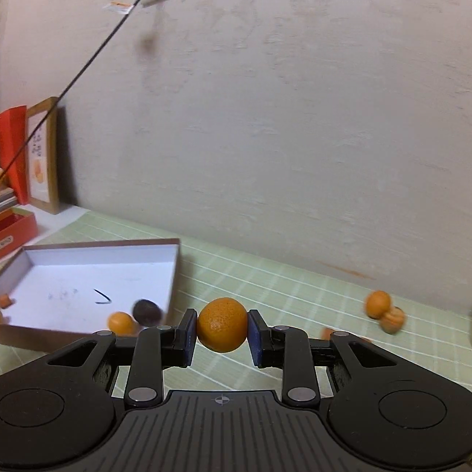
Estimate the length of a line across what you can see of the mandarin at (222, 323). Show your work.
Actual span ≈ 2.8 cm
Opposite edges: (222, 297), (222, 353)
Span in pixels = 353 − 297 = 56 px
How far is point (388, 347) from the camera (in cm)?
27.7
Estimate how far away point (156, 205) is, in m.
0.574
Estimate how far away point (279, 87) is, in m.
0.339
